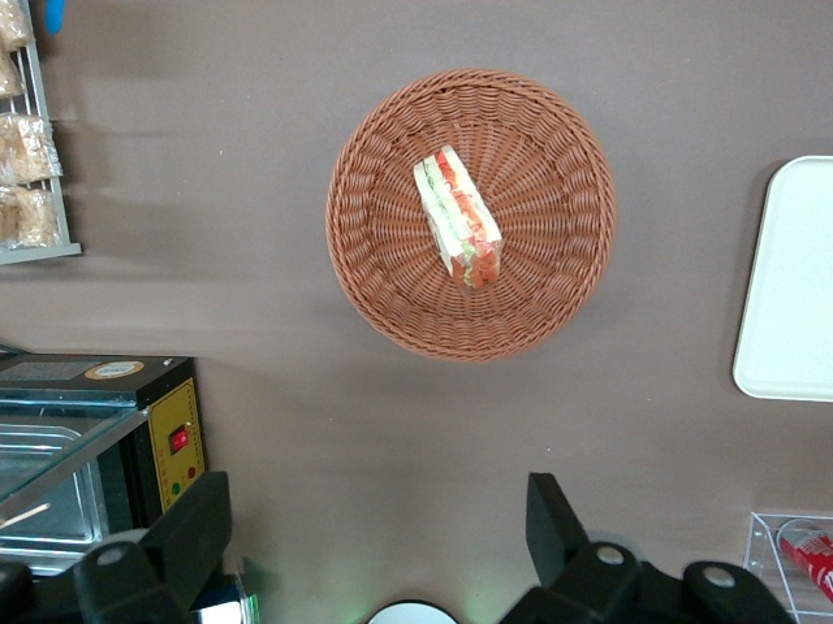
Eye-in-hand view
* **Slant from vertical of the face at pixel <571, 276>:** 31 degrees
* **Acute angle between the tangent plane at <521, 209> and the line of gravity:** 88 degrees
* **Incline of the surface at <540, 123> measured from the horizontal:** 58 degrees
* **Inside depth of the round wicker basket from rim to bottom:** 4.6cm
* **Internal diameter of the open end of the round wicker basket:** 27.3cm
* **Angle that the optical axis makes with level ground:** 75 degrees
